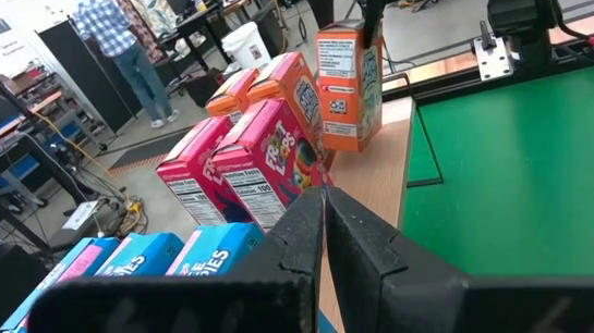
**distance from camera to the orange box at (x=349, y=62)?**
0.317 m

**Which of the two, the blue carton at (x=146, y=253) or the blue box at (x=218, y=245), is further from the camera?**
The blue carton

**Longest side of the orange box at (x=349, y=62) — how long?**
0.125 m

